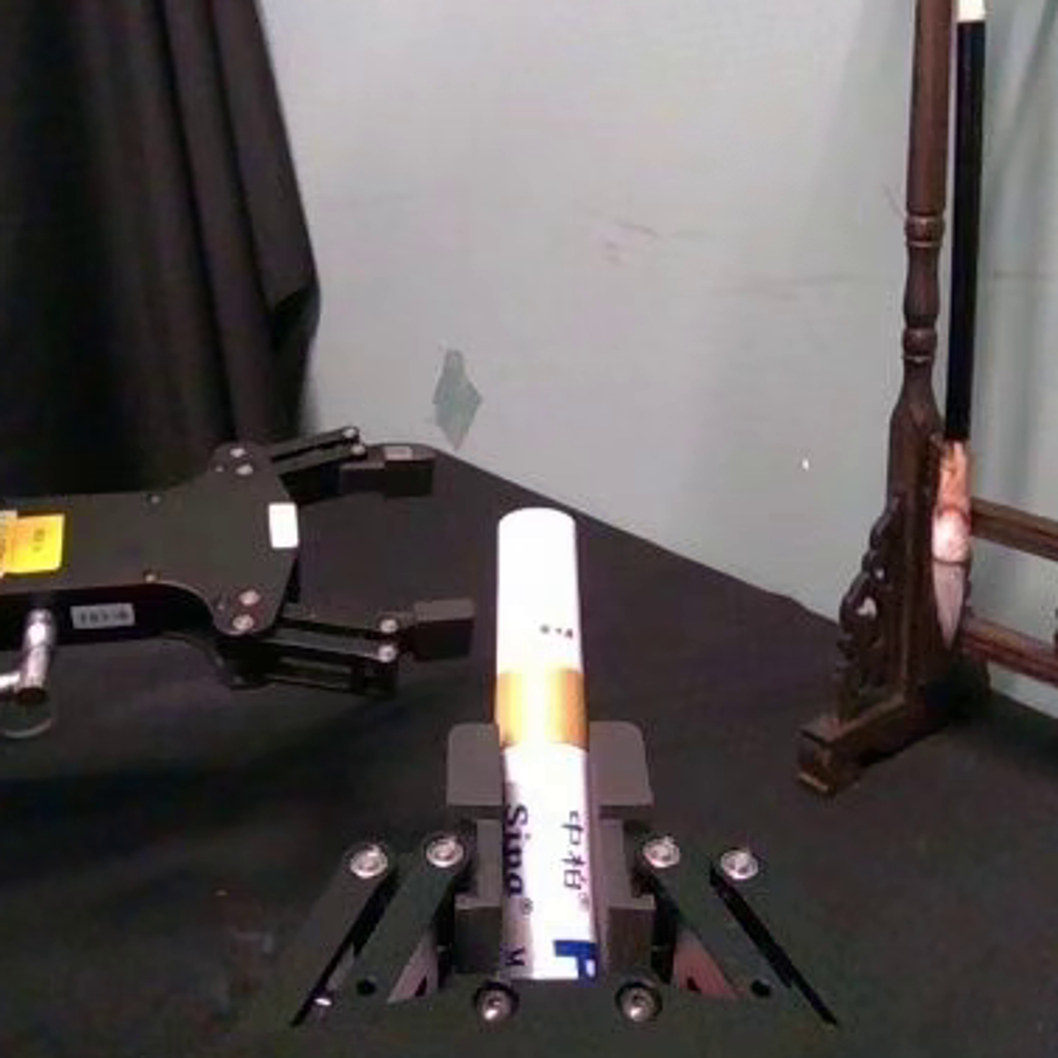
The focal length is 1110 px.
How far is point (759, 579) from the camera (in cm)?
57.7
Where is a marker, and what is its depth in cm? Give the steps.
Location: (540, 686)
Edge pixels: (501, 744), (585, 743)
Apparent span = √((585 − 501)² + (744 − 743)²) = 84 px
Real span ≈ 1.2 cm
Distance = focal length × real span ÷ apparent span = 1110 × 1.2 ÷ 84 = 15.9 cm
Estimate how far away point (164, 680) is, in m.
0.523
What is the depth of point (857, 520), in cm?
51.6
